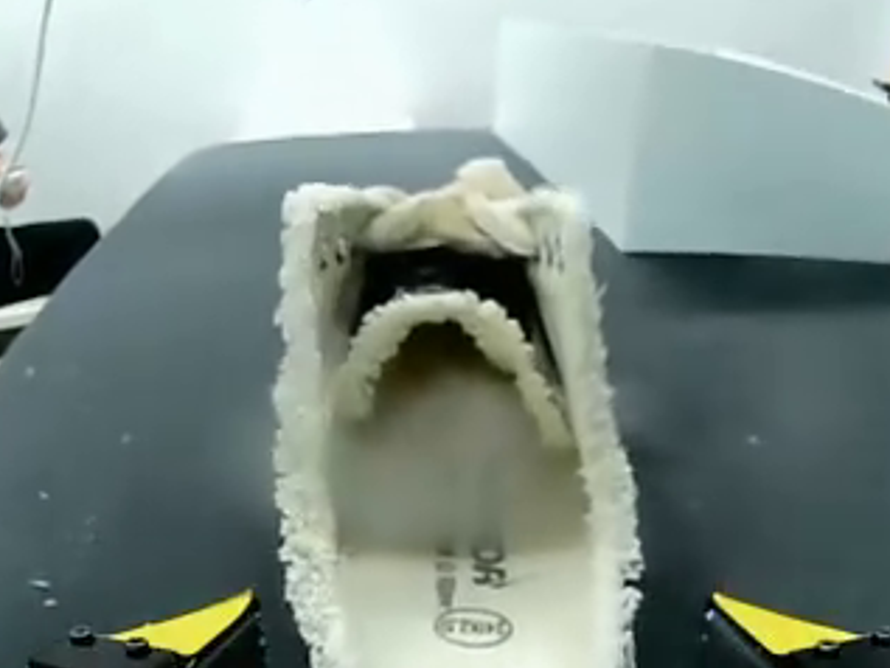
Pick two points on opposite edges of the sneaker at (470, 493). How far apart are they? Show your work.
Actual size ≈ 7.4 cm
Edges: (281, 514), (630, 477)
Apparent size = √((630 - 281)² + (514 - 477)²) = 351 px
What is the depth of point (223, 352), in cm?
26.1
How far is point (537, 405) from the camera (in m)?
0.160
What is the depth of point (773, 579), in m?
0.173
